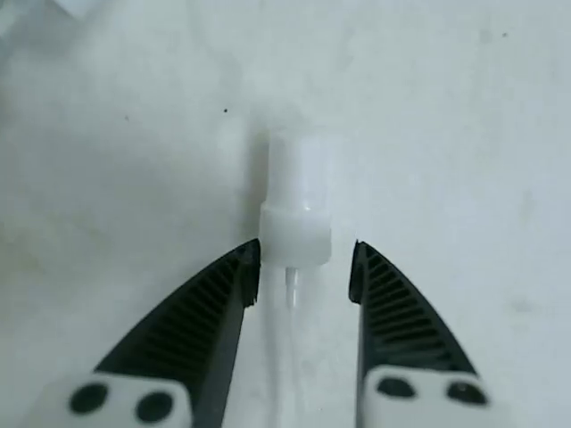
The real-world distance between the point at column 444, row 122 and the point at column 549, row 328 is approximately 3.9 inches.
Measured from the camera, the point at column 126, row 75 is 4.8 inches away.
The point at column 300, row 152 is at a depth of 5.1 inches.
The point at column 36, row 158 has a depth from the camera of 5.0 inches.
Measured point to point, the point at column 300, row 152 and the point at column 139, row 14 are 2.4 inches apart.
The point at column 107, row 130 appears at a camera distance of 5.0 inches.
